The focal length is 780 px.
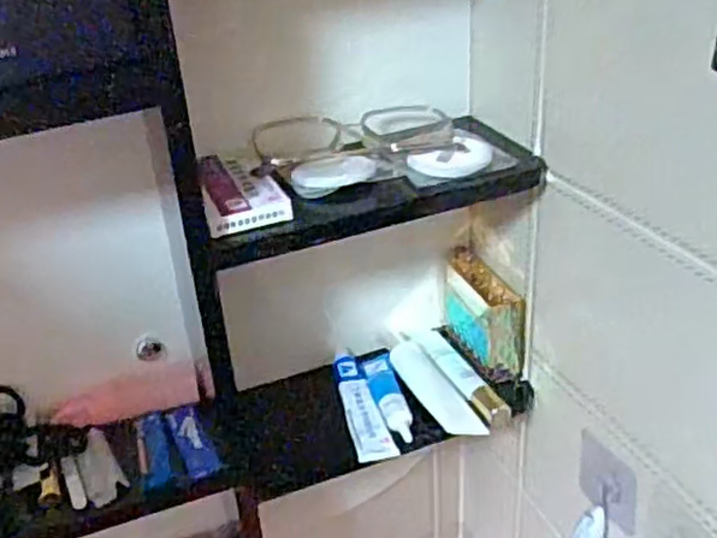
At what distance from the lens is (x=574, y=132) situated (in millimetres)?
508

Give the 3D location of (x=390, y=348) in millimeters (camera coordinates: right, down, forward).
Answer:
(26, 66, 660)

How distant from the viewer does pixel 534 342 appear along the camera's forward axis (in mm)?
620

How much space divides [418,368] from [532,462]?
0.441 feet

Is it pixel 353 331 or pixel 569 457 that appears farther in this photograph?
pixel 353 331

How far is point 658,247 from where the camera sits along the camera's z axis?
453 mm

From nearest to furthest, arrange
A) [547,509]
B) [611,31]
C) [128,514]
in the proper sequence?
[611,31] → [128,514] → [547,509]

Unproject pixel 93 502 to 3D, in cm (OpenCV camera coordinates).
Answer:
(-17.7, 15.6, 51.6)

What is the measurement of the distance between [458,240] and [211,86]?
0.241 m

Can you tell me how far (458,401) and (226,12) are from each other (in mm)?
339

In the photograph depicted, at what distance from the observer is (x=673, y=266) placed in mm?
447

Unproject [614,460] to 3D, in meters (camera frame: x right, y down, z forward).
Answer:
(0.175, 0.131, 0.558)

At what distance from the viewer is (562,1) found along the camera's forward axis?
0.483 m

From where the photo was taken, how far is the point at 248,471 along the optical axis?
1.756ft

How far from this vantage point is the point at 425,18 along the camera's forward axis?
0.586m

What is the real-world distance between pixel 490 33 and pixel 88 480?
0.417 m

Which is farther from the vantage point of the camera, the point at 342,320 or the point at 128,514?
the point at 342,320

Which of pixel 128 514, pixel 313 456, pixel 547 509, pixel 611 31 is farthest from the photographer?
pixel 547 509

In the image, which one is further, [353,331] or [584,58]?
[353,331]

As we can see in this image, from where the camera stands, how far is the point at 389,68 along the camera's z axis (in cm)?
60.7

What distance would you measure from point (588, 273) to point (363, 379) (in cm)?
20.0

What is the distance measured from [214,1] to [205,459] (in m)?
0.328

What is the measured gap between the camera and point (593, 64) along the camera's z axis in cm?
48.0
